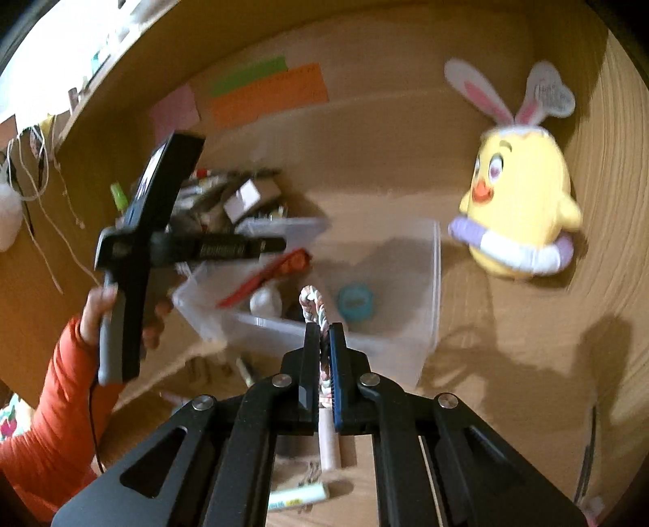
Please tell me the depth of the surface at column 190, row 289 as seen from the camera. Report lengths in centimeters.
25.9cm

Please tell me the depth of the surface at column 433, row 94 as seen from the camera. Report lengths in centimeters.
25.0cm

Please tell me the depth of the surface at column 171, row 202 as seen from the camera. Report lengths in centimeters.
15.2cm

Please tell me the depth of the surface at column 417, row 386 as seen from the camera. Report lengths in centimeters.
18.9cm

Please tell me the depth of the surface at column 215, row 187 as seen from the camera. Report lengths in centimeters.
35.9cm

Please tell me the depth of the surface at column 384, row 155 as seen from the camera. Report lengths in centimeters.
33.3cm

